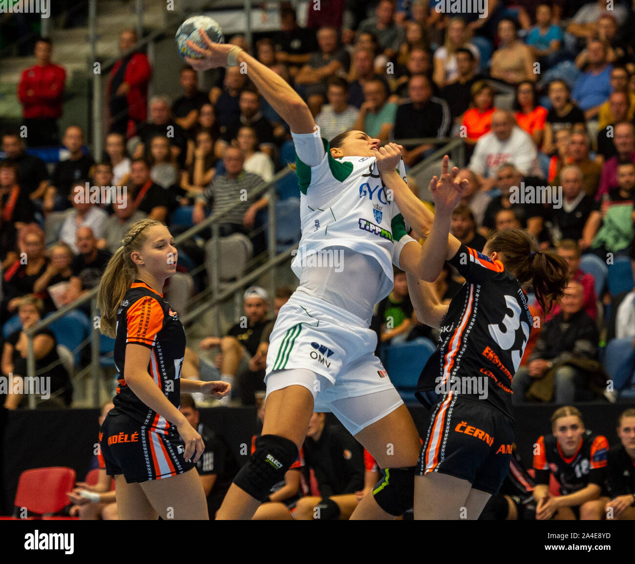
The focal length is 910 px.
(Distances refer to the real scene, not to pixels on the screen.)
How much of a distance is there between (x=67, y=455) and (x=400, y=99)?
18.1 ft

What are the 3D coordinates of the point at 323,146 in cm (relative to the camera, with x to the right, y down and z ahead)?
(3, -68, 457)

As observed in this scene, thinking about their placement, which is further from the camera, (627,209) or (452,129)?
(452,129)

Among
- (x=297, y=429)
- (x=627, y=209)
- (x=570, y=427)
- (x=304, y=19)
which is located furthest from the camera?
(x=304, y=19)

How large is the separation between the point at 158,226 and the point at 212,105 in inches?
306

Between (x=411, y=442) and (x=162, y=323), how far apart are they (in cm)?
136

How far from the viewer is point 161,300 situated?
450 centimetres

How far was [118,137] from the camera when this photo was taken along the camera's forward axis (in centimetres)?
1180

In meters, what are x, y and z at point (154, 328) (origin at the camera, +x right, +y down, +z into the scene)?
(-0.79, 0.23, 4.40)

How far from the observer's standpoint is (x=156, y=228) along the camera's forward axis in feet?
15.2

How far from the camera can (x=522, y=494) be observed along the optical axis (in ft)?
23.3

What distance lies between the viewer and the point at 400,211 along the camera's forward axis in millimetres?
4676

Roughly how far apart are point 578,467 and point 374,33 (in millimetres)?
7316

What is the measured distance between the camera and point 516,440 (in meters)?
7.71

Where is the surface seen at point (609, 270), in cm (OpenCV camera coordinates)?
(283, -12, 883)

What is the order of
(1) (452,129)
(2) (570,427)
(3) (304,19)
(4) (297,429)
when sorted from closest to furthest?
(4) (297,429) < (2) (570,427) < (1) (452,129) < (3) (304,19)

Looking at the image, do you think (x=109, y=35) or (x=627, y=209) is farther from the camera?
(x=109, y=35)

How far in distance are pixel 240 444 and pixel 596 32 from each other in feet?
21.9

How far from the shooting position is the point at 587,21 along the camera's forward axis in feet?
37.7

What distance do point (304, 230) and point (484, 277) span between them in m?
0.98

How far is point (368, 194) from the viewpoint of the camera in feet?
15.2

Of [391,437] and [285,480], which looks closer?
[391,437]

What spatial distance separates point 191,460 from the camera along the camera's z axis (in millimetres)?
4340
